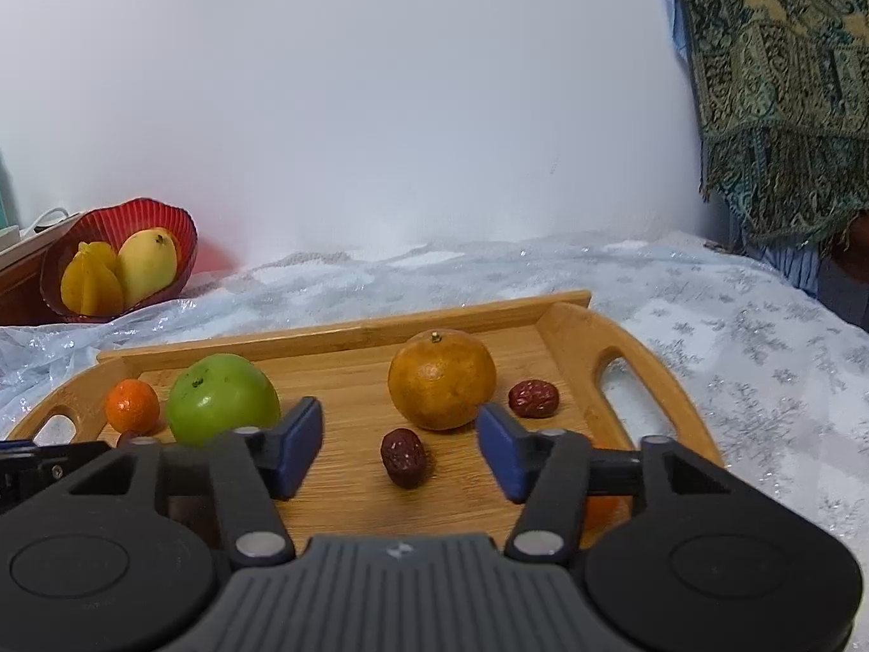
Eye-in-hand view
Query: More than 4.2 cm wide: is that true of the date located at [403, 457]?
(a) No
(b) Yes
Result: (a) No
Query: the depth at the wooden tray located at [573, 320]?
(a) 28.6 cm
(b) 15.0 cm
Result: (a) 28.6 cm
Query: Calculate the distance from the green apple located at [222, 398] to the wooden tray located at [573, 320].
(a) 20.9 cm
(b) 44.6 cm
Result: (a) 20.9 cm
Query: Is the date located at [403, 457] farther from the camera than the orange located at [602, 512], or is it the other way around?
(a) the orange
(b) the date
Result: (b) the date
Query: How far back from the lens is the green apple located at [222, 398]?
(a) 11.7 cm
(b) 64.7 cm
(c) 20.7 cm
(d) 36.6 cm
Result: (c) 20.7 cm
